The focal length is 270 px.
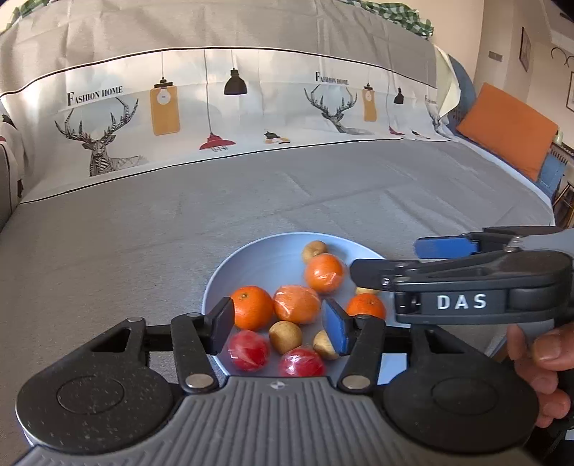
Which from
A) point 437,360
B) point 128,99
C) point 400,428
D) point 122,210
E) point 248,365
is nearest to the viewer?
point 400,428

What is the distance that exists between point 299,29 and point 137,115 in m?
0.46

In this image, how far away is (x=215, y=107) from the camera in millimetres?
539

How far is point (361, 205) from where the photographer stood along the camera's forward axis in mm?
405

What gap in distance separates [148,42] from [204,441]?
2.083ft

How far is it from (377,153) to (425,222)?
0.911ft

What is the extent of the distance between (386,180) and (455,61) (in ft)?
3.61

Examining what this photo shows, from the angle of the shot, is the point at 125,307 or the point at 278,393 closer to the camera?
the point at 278,393

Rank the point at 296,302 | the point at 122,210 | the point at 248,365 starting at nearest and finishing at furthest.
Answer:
the point at 248,365 → the point at 296,302 → the point at 122,210

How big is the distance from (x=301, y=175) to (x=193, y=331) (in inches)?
16.05

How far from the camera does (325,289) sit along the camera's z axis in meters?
0.25

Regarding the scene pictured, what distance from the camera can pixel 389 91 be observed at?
0.76 m

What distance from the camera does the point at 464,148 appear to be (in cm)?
84.7

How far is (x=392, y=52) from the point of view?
714 mm

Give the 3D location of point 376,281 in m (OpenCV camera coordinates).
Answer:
(0.058, 0.026, 0.154)

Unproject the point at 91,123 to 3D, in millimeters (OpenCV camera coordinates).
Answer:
(-392, -242, 414)

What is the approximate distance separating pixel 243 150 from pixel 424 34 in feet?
3.45

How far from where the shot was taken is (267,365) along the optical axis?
0.19 m

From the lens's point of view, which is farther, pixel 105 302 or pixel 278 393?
pixel 105 302

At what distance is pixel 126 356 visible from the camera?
6.4 cm

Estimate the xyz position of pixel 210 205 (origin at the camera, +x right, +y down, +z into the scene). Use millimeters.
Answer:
(-97, -48, 367)

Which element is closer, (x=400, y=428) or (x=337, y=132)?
(x=400, y=428)

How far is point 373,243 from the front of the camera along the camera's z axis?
0.34 metres
